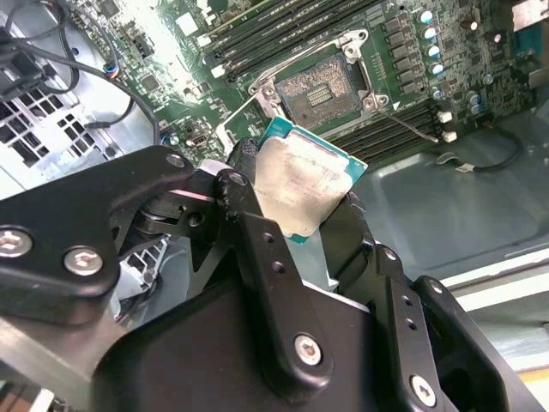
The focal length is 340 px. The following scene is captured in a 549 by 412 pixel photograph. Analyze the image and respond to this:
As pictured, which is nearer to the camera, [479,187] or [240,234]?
[240,234]

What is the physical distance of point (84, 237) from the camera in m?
0.065

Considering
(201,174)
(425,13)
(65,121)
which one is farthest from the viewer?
(65,121)

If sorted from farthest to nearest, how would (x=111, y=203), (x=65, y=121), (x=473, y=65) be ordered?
(x=65, y=121)
(x=473, y=65)
(x=111, y=203)

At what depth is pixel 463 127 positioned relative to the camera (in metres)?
0.299

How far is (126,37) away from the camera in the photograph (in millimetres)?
261

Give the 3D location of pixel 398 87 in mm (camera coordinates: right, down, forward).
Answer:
(103, -97, 279)

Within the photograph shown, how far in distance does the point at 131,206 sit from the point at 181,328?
3.7cm

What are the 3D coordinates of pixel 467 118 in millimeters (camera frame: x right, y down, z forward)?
(170, -75, 293)

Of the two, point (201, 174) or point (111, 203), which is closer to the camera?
point (111, 203)

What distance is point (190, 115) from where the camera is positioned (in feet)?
0.976

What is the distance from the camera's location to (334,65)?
0.880ft

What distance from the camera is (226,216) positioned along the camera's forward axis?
96 mm

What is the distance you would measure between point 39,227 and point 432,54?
281 millimetres

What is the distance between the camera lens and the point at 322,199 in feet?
0.489

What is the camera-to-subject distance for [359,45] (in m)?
0.260

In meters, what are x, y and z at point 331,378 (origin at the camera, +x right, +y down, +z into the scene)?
(0.012, 0.034, 0.066)

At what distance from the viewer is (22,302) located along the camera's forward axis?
0.178 feet

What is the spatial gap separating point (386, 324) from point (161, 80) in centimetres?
26.6

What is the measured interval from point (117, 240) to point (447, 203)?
24.4 centimetres

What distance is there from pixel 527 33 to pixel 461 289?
0.640 ft

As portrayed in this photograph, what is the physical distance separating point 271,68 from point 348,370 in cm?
24.8

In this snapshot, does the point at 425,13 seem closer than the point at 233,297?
No
